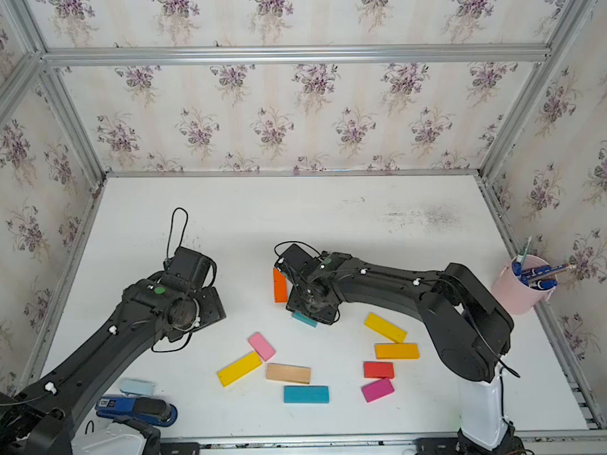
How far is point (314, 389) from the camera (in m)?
0.847
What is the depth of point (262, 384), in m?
0.846
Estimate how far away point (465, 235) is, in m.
1.104
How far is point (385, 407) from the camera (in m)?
0.820
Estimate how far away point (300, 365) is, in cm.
86.8
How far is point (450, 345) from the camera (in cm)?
51.1
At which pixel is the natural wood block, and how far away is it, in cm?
(281, 373), 85.6 cm
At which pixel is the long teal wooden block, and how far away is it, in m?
(291, 394), 0.824 m
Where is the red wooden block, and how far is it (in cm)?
(384, 369), 85.5 cm
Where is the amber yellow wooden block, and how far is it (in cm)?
(382, 350), 88.8 cm
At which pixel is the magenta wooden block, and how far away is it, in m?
(377, 388), 0.835 m
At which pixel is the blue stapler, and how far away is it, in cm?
(164, 413), 79.9 cm
